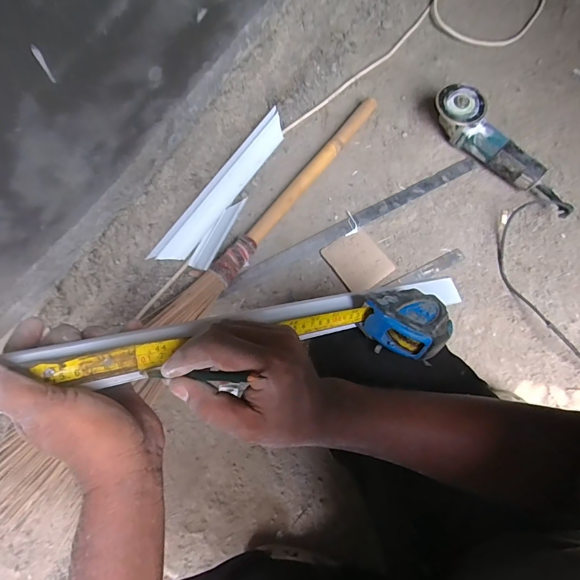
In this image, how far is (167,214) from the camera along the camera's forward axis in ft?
2.466

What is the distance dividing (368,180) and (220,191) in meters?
0.321

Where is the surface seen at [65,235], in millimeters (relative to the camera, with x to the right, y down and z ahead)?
(-322, -77, 549)

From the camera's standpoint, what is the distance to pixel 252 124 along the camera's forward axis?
0.824 m

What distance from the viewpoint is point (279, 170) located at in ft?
2.772

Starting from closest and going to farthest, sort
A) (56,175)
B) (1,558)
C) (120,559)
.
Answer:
(120,559)
(56,175)
(1,558)

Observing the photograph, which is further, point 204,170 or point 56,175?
point 204,170

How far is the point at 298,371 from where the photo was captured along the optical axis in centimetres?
29.0

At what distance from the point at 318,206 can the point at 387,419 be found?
22.83 inches

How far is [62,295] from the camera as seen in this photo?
2.068 ft

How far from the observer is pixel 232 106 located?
76.7 cm

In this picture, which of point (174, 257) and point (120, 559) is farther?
point (174, 257)

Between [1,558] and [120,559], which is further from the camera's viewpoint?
[1,558]

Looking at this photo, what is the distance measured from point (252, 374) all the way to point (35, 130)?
0.380 m

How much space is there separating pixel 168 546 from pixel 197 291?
0.447 m

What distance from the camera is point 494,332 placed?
74.8 centimetres

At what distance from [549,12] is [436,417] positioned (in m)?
1.149

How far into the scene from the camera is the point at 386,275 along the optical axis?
2.547 ft

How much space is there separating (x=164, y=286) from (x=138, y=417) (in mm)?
503

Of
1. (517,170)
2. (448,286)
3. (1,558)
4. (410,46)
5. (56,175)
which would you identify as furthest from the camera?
(410,46)

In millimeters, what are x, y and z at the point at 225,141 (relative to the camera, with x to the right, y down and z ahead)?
(-133, -307, 795)

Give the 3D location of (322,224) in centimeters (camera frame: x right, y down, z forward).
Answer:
(6.8, -13.9, 81.1)

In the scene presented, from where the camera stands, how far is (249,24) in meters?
0.650
